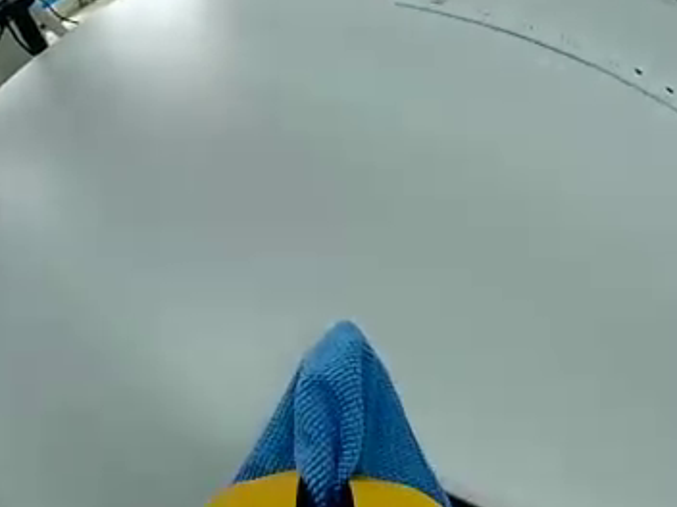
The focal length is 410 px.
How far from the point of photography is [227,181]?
0.208 m

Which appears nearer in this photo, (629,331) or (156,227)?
(629,331)

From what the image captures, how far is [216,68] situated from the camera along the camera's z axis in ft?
0.930

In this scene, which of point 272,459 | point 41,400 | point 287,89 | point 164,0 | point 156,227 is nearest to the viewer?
point 272,459

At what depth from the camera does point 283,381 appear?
0.146 metres

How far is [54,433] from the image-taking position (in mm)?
135

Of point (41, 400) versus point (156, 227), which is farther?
point (156, 227)

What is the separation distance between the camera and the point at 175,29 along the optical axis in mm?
350

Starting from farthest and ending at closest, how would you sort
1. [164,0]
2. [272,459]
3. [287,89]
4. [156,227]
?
[164,0]
[287,89]
[156,227]
[272,459]

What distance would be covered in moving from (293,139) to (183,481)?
182 mm

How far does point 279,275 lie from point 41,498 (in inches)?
6.01

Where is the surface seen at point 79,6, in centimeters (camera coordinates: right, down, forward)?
(-246.7, -258.2, 286.4)

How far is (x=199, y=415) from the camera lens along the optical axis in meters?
0.140

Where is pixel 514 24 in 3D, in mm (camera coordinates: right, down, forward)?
(169, -221, 313)

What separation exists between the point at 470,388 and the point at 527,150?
0.143m

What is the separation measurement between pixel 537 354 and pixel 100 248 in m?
0.217

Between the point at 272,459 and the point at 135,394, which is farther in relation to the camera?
the point at 135,394

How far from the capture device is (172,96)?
10.50 inches

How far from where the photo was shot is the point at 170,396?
5.68 inches

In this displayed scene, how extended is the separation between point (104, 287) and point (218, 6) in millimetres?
354

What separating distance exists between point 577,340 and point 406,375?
0.077 meters

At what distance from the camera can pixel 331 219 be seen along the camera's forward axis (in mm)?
188

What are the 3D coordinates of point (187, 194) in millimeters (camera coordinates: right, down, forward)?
(-80, -33, 205)
